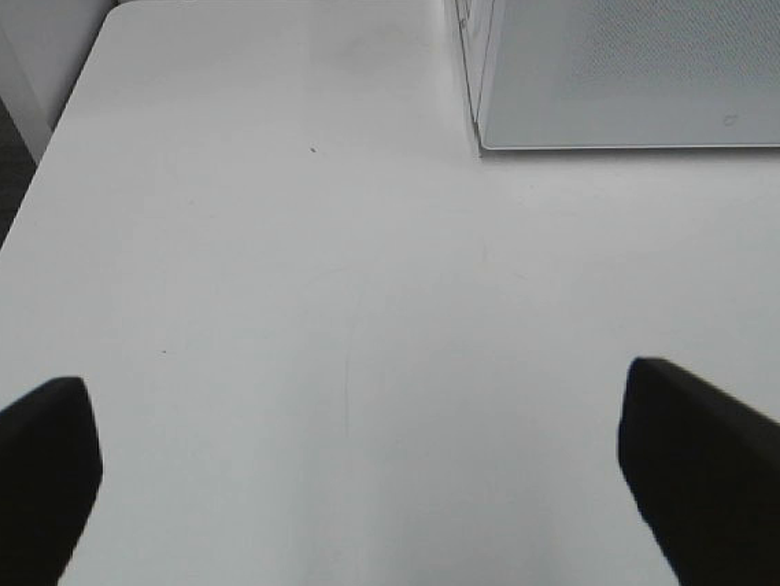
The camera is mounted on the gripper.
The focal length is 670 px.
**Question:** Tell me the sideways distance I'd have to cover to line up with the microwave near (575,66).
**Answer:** 14.8cm right.

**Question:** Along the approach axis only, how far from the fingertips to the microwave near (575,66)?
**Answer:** 37.4cm.

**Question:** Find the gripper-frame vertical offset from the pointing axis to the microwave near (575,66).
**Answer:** 4.8cm up.

